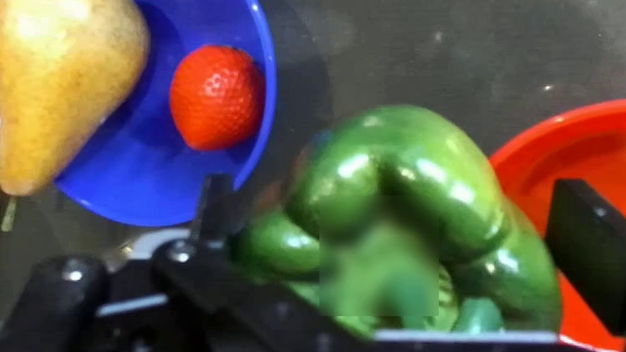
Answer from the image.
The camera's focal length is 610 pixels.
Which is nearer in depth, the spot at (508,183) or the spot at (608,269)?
the spot at (608,269)
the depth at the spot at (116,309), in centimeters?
11 cm
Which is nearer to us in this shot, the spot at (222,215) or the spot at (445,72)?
the spot at (222,215)
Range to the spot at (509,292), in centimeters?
14 cm
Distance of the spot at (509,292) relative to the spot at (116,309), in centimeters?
8 cm
